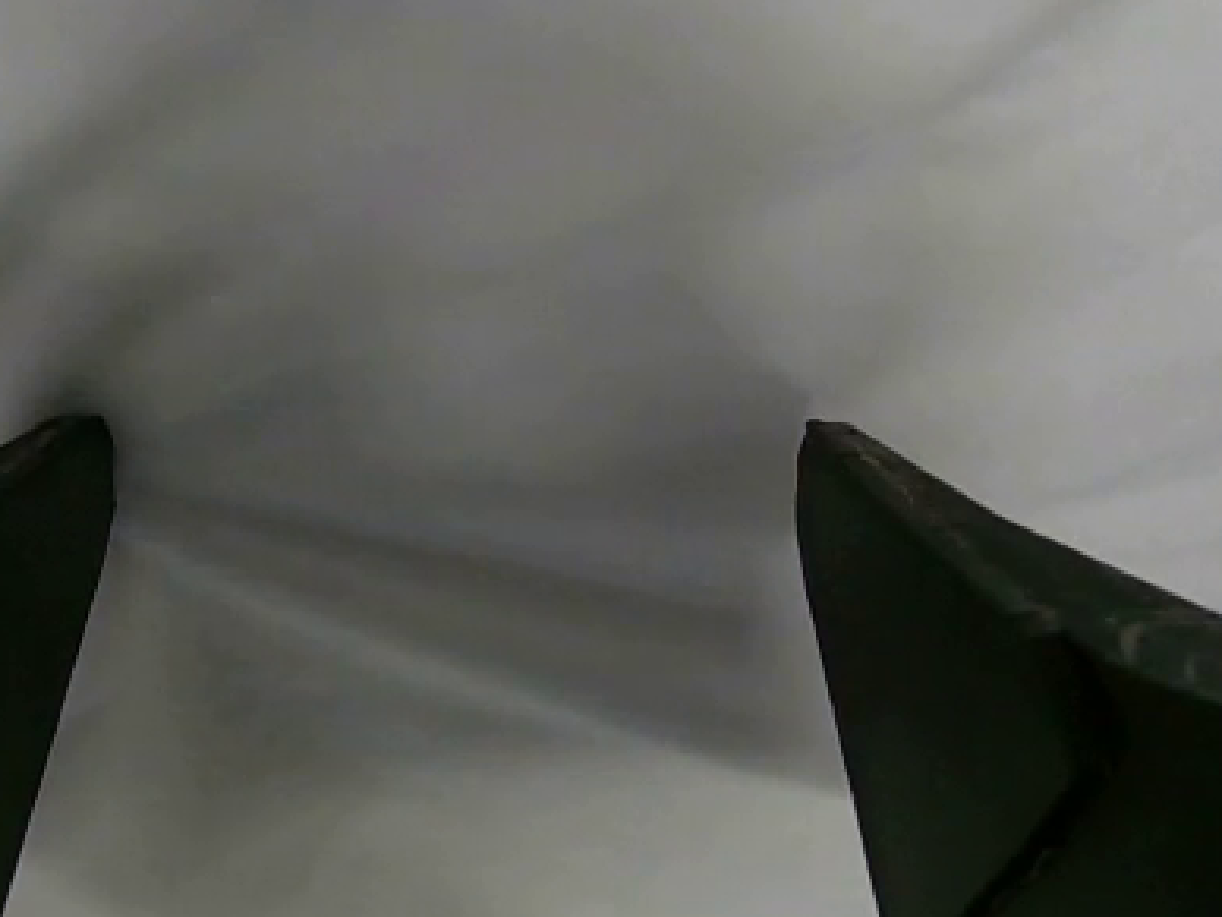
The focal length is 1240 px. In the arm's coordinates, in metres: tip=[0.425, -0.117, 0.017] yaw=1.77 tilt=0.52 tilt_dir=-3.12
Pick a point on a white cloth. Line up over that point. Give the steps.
White cloth: pixel (461, 29)
Going straight down, the gripper lands at: (444, 440)
Offset right in the picture ≈ 0.003 m
Offset up in the picture ≈ 0.049 m
Picture right, in the arm's axes = (cos(yaw), sin(yaw)) = (cos(1.77), sin(1.77)) = (-0.198, 0.980)
Picture up, in the arm's axes = (-sin(yaw), cos(yaw)) = (-0.980, -0.198)
Move = offset right · picture right + offset up · picture up = 0.003 · (-0.198, 0.980) + 0.049 · (-0.980, -0.198) = (-0.049, -0.007) m
Goal = tip + move = (0.425, -0.117) + (-0.049, -0.007) = (0.376, -0.124) m
Distance to move = √((-0.049)² + (-0.007)²) = 0.049 m
Lined up already (within 0.02 m)? 0.049 ≥ 0.02, so no
